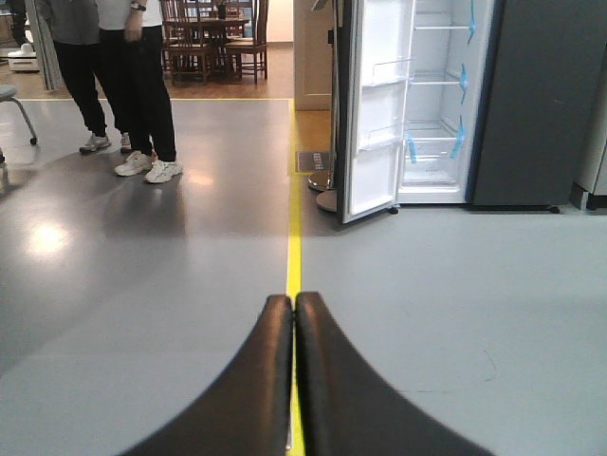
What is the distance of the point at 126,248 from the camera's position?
2.07 m

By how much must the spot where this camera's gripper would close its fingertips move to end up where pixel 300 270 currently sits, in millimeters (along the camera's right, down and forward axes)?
(29, 217, 1753)

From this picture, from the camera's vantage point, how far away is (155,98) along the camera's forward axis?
2566 mm

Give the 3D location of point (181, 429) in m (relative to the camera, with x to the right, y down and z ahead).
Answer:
(-0.015, 0.030, 0.064)

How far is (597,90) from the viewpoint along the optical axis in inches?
86.43

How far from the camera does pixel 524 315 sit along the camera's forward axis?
62.50 inches

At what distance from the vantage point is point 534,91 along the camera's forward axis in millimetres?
2102

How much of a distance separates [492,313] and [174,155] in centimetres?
197.3

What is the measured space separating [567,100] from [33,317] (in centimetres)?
234.5

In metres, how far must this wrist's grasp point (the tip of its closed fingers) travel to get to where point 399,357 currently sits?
1.40

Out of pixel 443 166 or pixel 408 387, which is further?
pixel 443 166

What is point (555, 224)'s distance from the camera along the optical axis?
2.20m

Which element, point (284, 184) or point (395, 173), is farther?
point (284, 184)

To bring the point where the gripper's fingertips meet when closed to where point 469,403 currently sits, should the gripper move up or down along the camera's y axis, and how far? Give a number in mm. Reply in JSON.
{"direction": "down", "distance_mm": 485}

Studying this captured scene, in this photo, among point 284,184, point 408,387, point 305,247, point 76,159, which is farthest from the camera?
point 76,159

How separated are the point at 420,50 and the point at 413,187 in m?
0.75

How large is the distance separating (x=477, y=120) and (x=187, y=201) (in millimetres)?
1520

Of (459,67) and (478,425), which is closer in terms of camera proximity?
(478,425)

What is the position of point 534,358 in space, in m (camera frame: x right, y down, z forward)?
(0.716, 0.444, 1.402)

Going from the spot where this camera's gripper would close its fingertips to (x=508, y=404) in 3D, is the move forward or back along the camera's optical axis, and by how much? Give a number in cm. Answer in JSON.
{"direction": "forward", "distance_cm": 113.0}

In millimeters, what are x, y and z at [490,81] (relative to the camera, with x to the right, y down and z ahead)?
(885, -569, 2109)

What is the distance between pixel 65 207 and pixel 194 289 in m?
1.14

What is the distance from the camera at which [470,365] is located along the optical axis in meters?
1.38

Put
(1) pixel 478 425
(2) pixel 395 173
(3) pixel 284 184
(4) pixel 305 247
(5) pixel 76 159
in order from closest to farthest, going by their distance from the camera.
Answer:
(1) pixel 478 425
(4) pixel 305 247
(2) pixel 395 173
(3) pixel 284 184
(5) pixel 76 159

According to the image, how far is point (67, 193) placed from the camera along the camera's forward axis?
267.9 cm

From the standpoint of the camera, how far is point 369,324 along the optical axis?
1.56 m

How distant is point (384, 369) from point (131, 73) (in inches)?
77.12
